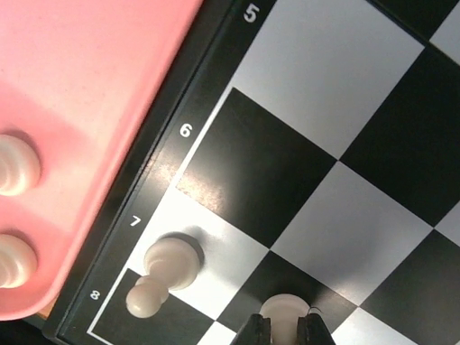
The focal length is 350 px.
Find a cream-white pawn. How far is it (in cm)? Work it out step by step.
Position in the image: (171, 264)
Endpoints: (126, 302), (192, 246)
Size in pixels = sqrt((192 - 126)^2 + (302 - 246)^2) = 87 px
Physical size ≈ 2.3 cm
Distance from the camera = focal length * physical size / size in pixels = 350 * 2.3 / 87 = 9.3 cm
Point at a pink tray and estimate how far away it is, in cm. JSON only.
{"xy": [81, 60], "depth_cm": 9.9}
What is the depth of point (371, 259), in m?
0.099
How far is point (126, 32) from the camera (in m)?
0.095
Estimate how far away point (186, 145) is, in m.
0.092
